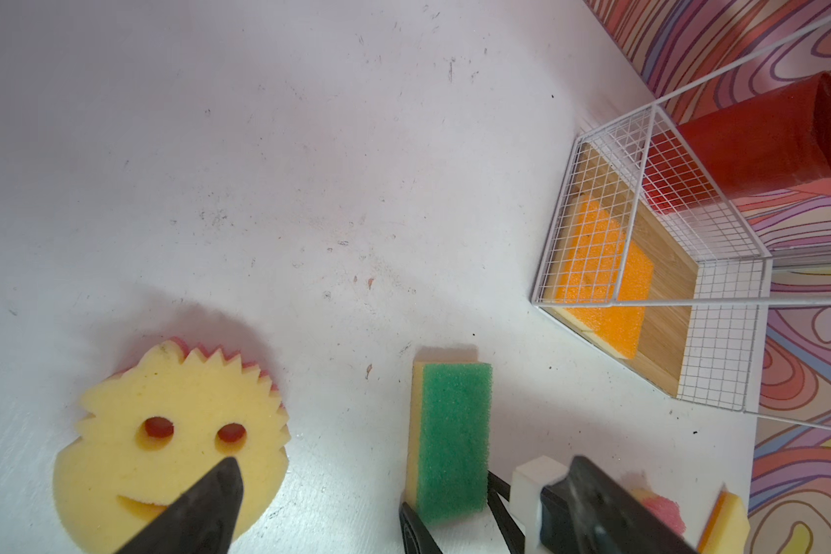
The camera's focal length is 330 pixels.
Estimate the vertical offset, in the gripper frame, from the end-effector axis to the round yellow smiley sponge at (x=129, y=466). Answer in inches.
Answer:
2.1 in down.
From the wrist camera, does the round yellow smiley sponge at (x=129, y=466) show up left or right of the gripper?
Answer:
Left.
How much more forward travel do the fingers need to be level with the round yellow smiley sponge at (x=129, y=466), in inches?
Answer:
1.8 in.
